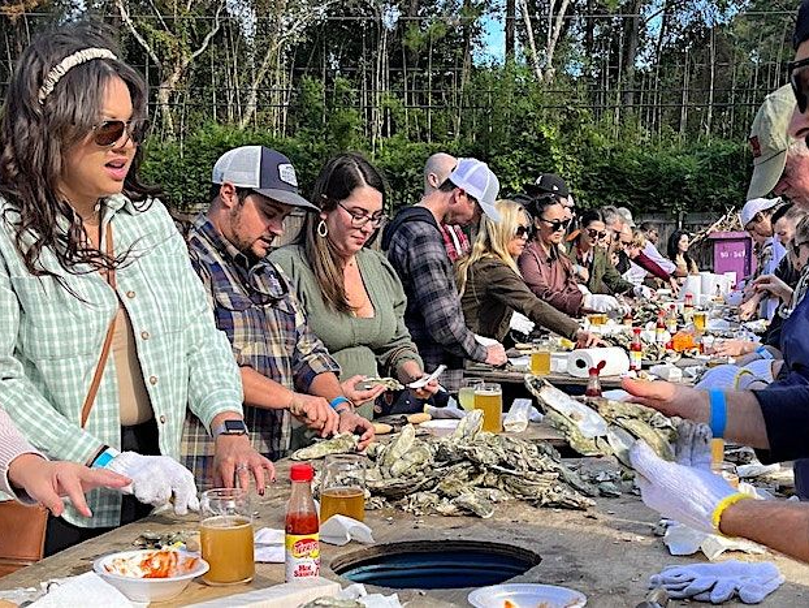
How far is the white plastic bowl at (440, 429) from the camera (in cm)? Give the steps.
Edge pixels: (419, 426), (458, 425)
True span: about 14.6 cm
Span in pixels = sqrt((458 - 419)^2 + (426 - 425)^2) = 39 px
Focal length: about 1110 px
Depth = focal length * true span / span in pixels = 1110 * 14.6 / 39 = 415.5 cm
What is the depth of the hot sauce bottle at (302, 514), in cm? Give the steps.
Edge pixels: (300, 462), (303, 578)
True span: about 23.4 cm
Span in pixels = sqrt((303 - 300)^2 + (578 - 462)^2) = 116 px
Depth = focal length * true span / span in pixels = 1110 * 23.4 / 116 = 223.9 cm
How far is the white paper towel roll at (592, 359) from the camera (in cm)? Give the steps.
Edge pixels: (566, 362), (629, 361)
True span: about 33.0 cm
Span in pixels = sqrt((629 - 566)^2 + (362 - 361)^2) = 63 px
Depth = focal length * true span / span in pixels = 1110 * 33.0 / 63 = 581.4 cm
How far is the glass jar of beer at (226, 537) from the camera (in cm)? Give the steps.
Edge pixels: (223, 488), (227, 586)
True span: about 20.3 cm
Span in pixels = sqrt((227 - 223)^2 + (586 - 488)^2) = 98 px
Depth = focal length * true span / span in pixels = 1110 * 20.3 / 98 = 229.9 cm
